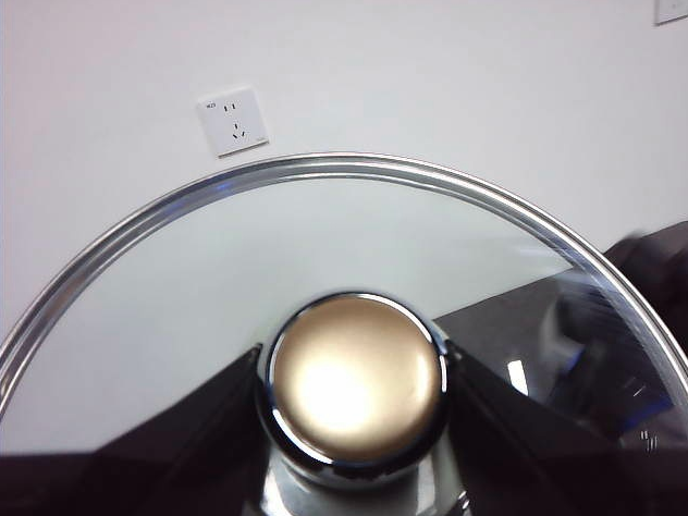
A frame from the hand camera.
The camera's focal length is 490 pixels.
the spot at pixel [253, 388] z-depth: 0.108m.
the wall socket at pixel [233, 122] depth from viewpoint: 0.695m.
